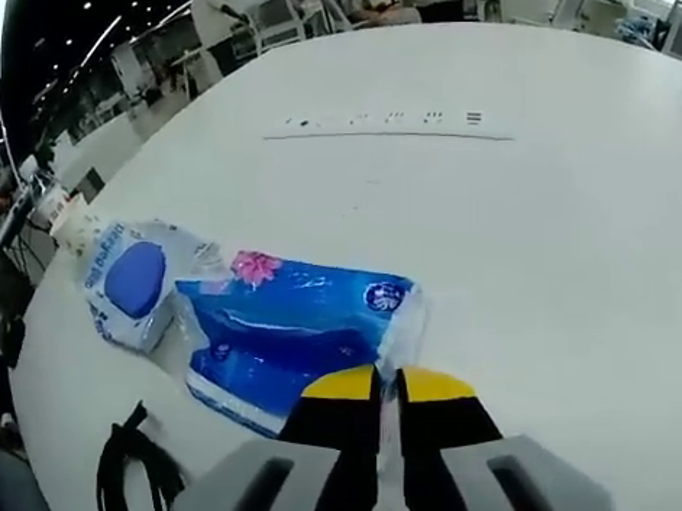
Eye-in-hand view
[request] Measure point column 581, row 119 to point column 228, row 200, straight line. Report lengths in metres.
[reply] 0.368 m
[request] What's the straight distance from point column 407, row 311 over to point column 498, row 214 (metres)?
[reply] 0.108 m
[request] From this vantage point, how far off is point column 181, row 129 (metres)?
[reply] 0.522 m
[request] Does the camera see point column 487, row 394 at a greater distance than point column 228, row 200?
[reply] no
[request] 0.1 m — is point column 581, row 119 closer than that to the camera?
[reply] no
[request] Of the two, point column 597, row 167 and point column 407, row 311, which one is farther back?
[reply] point column 597, row 167
